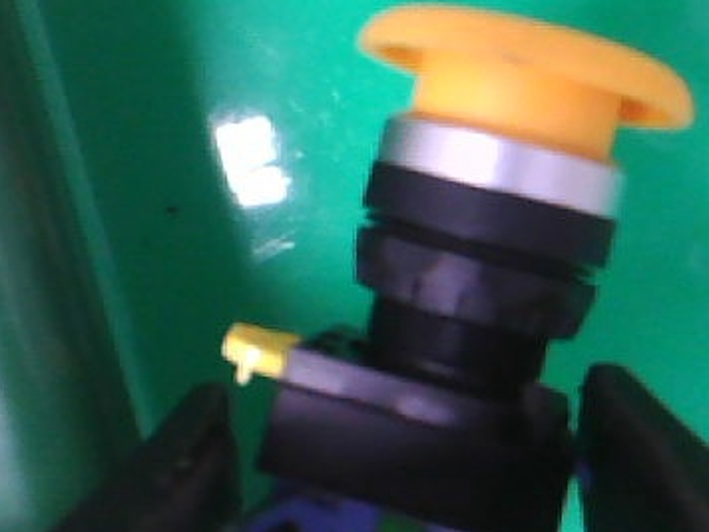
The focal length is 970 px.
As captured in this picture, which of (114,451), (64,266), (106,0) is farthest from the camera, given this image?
(106,0)

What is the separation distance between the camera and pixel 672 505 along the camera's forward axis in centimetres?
9.8

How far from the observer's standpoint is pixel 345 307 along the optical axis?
18.4cm

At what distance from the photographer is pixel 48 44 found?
17.8 cm

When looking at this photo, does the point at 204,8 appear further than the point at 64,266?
Yes

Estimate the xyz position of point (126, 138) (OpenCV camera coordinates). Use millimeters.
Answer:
(-42, -23, 180)

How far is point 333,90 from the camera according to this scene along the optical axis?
179 mm

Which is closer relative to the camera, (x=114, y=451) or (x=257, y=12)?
(x=114, y=451)

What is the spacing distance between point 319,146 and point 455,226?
80 mm

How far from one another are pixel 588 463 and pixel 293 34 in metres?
0.096

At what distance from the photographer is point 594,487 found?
121 mm

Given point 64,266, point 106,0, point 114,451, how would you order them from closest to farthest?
point 114,451 < point 64,266 < point 106,0

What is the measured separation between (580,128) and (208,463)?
0.182 ft

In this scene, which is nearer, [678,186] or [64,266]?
[64,266]

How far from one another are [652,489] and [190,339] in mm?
103

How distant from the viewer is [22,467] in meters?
0.125

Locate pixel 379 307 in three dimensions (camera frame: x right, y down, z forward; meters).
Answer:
(0.003, 0.005, 0.113)

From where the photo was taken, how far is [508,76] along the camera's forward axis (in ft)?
0.343

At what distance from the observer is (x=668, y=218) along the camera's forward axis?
0.181 metres

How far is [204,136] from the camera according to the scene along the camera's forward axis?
0.180m

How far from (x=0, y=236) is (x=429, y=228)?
0.183ft

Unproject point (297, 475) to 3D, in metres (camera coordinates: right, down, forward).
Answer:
(-0.006, 0.023, 0.109)

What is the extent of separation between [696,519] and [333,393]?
0.039m
